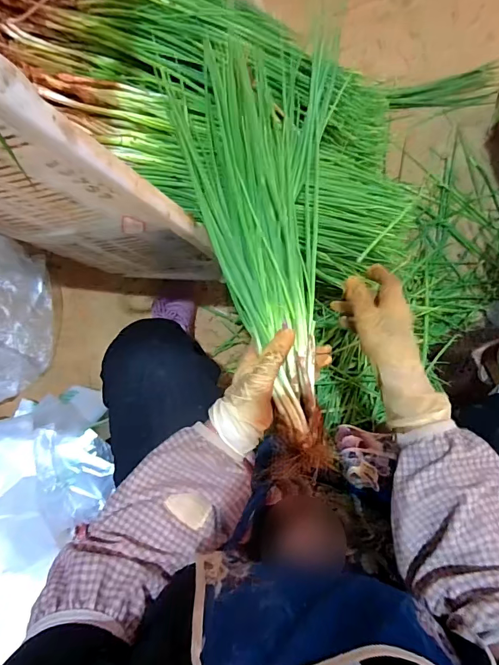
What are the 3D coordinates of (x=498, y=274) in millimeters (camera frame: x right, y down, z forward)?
(555, -129, 896)

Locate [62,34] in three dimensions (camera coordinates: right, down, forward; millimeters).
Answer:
(-277, -440, 592)

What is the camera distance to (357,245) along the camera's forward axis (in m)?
0.56

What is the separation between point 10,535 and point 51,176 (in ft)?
1.81

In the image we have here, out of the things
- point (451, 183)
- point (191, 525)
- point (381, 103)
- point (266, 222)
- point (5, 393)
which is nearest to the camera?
point (191, 525)

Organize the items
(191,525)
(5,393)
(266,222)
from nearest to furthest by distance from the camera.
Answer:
1. (191,525)
2. (266,222)
3. (5,393)

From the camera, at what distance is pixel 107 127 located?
50.7 cm

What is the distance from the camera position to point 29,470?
0.63 m

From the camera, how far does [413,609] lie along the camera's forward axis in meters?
0.29

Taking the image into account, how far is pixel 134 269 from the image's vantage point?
2.350 feet

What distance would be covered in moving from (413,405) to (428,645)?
0.19 m

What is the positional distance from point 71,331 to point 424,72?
1.02m

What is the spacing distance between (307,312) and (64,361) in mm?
617

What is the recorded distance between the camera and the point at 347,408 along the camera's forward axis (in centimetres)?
75.7

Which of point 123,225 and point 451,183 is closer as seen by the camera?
point 123,225

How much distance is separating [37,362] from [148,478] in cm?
55.6

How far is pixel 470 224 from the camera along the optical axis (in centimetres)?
92.1

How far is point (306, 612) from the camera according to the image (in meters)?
0.28

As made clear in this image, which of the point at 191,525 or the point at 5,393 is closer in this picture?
the point at 191,525

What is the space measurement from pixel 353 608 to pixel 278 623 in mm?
53

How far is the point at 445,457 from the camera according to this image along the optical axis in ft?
1.16

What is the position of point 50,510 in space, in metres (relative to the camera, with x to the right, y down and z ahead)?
(-0.318, 0.285, 0.643)

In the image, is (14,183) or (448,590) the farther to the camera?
(14,183)
